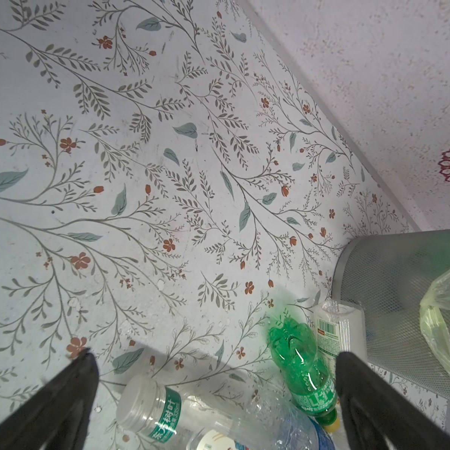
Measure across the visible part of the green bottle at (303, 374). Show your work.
Actual span ≈ 5.6 cm
Edge pixels: (286, 383), (325, 365)
Span in the image = sqrt((325 - 286)^2 + (383 - 365)^2) = 43 px
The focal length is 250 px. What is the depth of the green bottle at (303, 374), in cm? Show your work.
Distance = focal length * actual span / span in the image = 250 * 5.6 / 43 = 32.6 cm
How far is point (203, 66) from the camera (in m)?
0.33
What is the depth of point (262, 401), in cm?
33.6
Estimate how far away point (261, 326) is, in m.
0.35
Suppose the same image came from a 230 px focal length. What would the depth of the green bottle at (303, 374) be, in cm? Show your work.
Distance = focal length * actual span / span in the image = 230 * 5.6 / 43 = 30.0 cm
